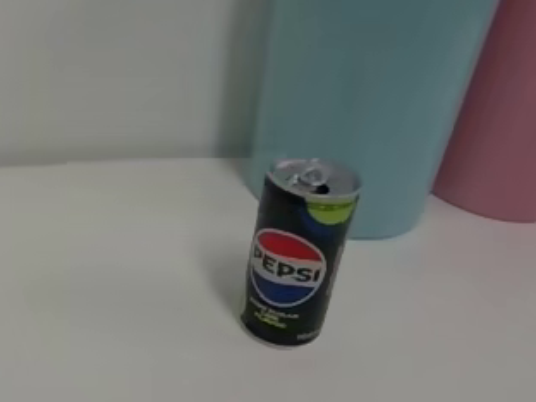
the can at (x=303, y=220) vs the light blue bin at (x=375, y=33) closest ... can
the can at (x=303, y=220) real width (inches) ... 1.9
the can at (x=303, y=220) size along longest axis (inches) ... 4.2
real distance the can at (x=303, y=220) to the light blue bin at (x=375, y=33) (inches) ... 6.2
